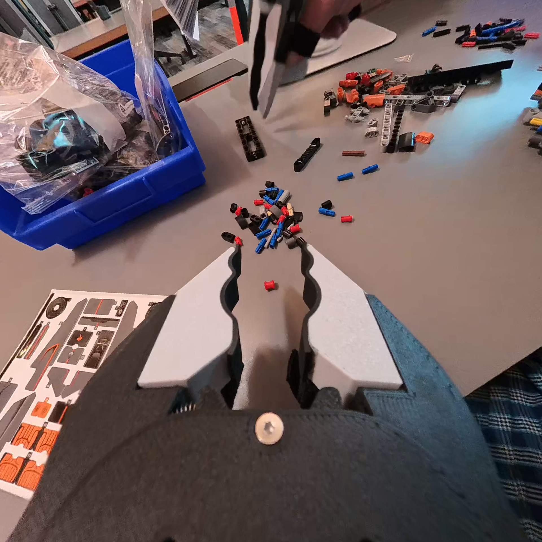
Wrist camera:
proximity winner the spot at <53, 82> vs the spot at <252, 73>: spot at <53, 82>
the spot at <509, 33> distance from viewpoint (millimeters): 303
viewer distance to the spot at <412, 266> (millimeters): 178
